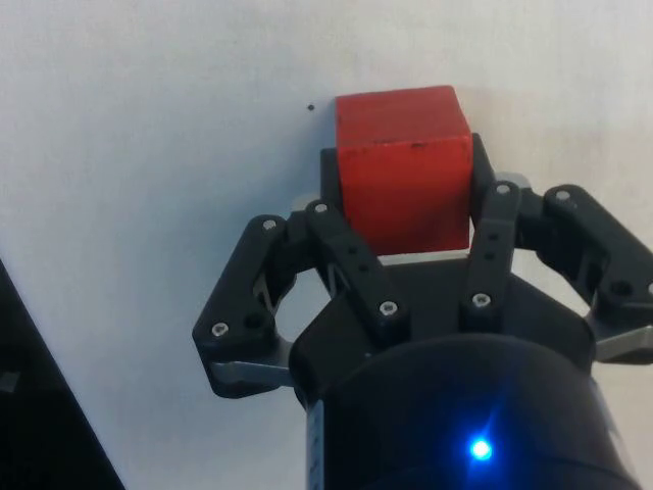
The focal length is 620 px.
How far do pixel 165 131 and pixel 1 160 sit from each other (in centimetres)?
7.8

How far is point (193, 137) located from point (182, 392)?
169 mm

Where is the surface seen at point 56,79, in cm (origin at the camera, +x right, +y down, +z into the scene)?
(-11.3, -7.4, 26.0)

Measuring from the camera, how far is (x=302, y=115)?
0.268 m

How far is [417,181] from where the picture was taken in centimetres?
20.7

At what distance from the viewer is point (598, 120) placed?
267 mm

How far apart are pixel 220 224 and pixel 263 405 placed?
13.2 cm

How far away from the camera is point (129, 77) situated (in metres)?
0.259

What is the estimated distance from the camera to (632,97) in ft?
0.854

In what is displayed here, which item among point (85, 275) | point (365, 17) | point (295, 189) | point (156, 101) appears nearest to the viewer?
point (365, 17)

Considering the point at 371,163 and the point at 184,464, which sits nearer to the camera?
the point at 371,163

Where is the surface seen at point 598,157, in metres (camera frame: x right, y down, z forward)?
(0.120, -0.044, 0.277)

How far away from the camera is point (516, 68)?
0.254 m

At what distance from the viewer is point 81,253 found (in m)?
0.314

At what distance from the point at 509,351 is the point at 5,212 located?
26.6 cm

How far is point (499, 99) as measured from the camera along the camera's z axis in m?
0.262

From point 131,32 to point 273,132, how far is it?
69 millimetres

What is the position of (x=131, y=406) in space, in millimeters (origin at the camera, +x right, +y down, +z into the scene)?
(-121, 92, 382)

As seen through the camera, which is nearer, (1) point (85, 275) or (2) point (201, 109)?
(2) point (201, 109)

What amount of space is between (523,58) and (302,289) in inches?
5.99

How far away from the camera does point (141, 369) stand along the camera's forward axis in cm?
36.2

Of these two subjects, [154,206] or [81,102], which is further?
[154,206]

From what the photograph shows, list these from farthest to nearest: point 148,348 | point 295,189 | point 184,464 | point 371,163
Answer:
1. point 184,464
2. point 148,348
3. point 295,189
4. point 371,163
